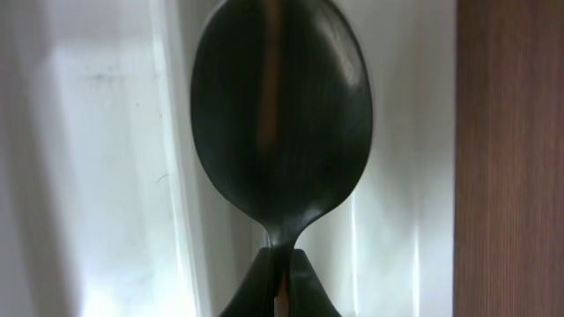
Query: The surface at (62,138) is how far from the surface at (257,296)?
a: 0.138 m
b: 0.072 m
Result: a
Query: Give an estimate of the distance between the surface at (371,199) and the surface at (276,239).
a: 0.103 m
b: 0.213 m
Result: a
Query: Report the point-to-point distance between the surface at (537,75) and the surface at (81,284).
a: 0.321 m
b: 0.528 m
c: 0.195 m
Result: a
Query: distance from camera to the surface at (257,296)?
a: 0.044 m
b: 0.031 m
c: 0.063 m
d: 0.022 m
Result: c
Query: For this image, determine the depth of the surface at (371,199).
a: 0.112 m
b: 0.072 m
c: 0.046 m
d: 0.175 m
Result: d
Query: Relative to the camera, is the surface at (537,75) farther off than the surface at (81,284)?
a: Yes
b: No
Result: a
Query: quick q: the surface at (412,27) under 0.4 m from the cam?
a: Yes
b: No
Result: a
Query: depth of the surface at (62,138)
a: 0.246 m
b: 0.143 m
Result: b
